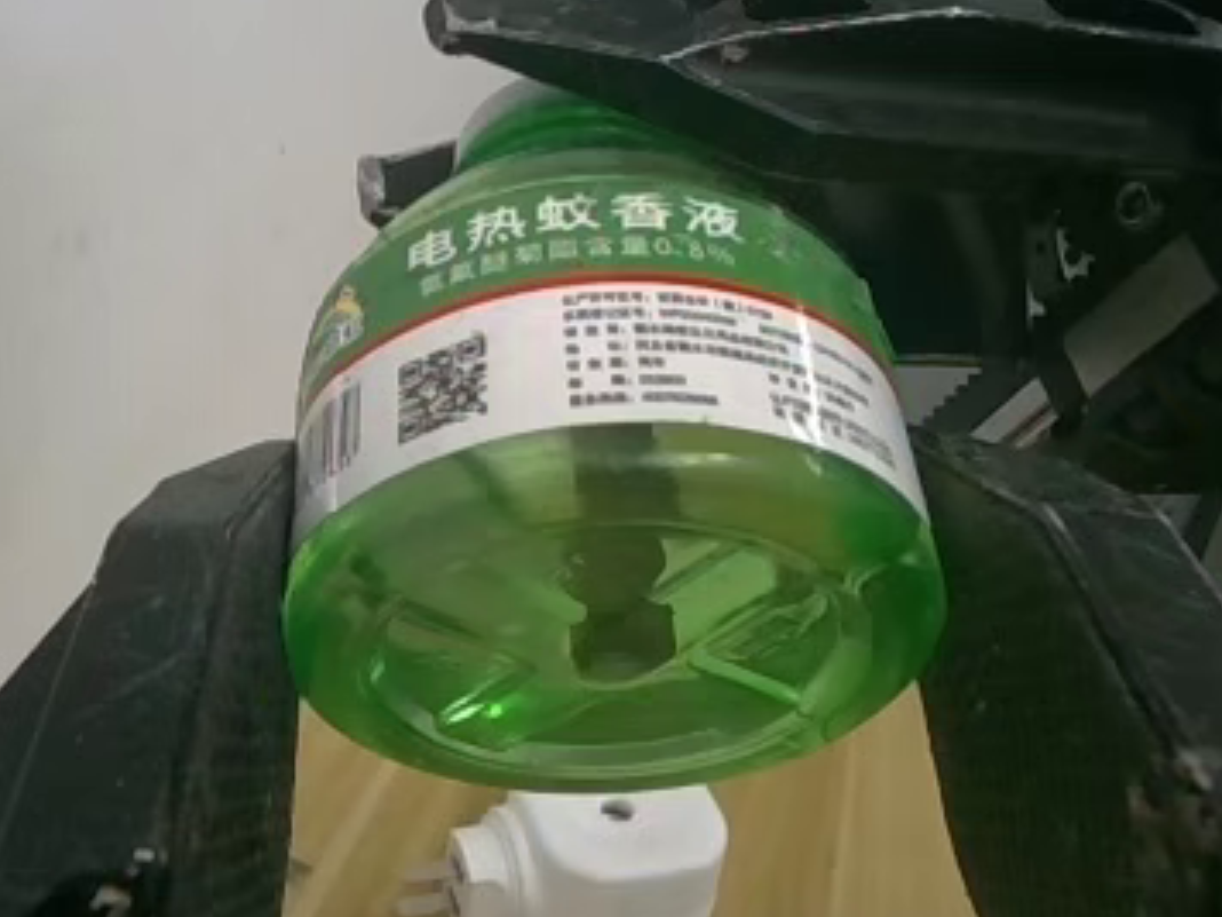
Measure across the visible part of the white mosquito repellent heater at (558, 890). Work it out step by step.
Real size ≈ 9.1 cm
Endpoints: (402, 897), (714, 884)
Apparent size = √((714 - 402)² + (897 - 884)²) = 312 px
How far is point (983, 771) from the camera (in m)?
0.080
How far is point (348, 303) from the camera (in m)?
0.091
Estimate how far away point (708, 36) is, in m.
0.090
